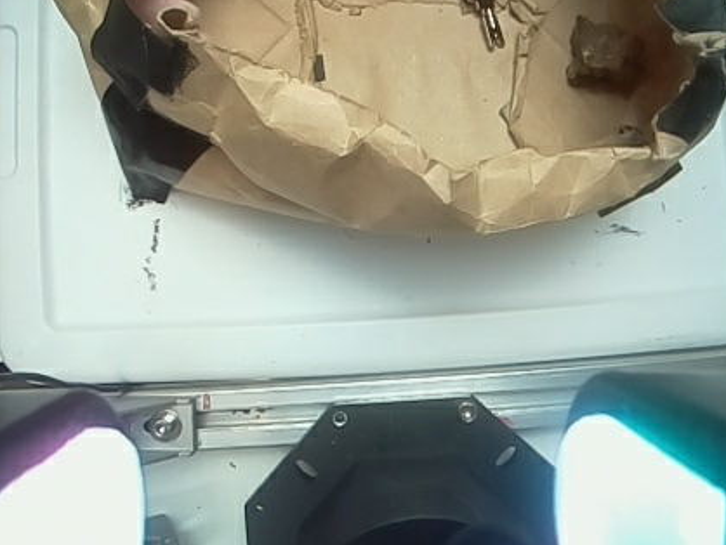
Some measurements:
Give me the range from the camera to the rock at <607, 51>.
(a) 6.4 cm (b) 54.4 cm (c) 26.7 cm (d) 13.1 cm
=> c
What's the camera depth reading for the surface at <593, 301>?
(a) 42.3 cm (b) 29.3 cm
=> b
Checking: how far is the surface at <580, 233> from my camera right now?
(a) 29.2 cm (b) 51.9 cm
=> a
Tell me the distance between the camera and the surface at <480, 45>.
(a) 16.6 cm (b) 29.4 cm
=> b
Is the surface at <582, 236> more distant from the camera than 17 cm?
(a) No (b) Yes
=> b
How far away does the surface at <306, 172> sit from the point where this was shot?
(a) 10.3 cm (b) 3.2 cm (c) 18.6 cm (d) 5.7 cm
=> c
